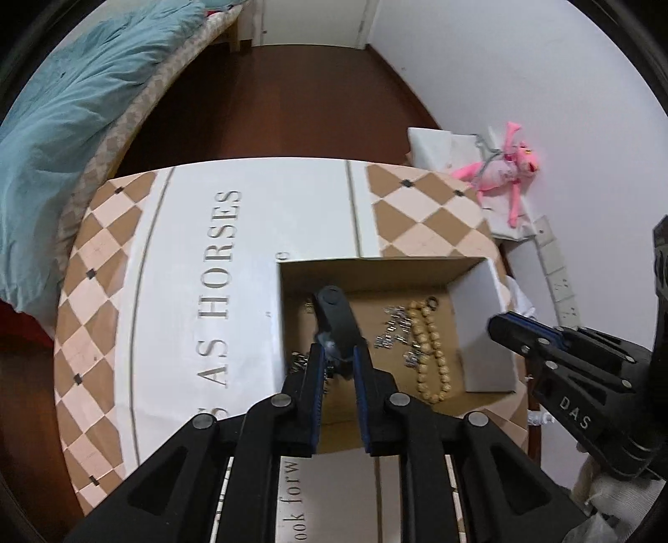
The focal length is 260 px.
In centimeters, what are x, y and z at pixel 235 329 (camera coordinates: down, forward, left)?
(4.0, 20.7, 8.6)

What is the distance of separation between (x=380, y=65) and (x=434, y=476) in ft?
6.998

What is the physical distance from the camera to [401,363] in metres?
0.218

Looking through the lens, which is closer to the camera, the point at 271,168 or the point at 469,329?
the point at 469,329

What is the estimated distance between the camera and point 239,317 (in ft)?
0.693

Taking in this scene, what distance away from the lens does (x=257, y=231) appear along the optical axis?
243 mm

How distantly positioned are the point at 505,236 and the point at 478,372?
2.101ft

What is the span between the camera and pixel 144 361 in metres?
0.179

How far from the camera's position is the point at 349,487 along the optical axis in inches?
6.77

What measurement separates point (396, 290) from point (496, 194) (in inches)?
28.17

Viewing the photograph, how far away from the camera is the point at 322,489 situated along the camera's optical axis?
0.552 feet

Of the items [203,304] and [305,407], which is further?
[203,304]

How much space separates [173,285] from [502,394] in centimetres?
30.8

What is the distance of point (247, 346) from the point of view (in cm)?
20.4

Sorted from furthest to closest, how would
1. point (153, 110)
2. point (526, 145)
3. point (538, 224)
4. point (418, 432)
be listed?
point (153, 110), point (538, 224), point (526, 145), point (418, 432)

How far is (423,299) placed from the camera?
9.56 inches

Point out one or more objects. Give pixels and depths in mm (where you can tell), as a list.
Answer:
- open cardboard box [479,334]: 204 mm
- blue blanket [62,104]
- wooden bead bracelet [430,355]
- black wristband [336,321]: 169 mm
- table [175,292]: 207 mm

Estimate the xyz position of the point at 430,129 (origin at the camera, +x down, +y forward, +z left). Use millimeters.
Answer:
(-537, 734, -331)
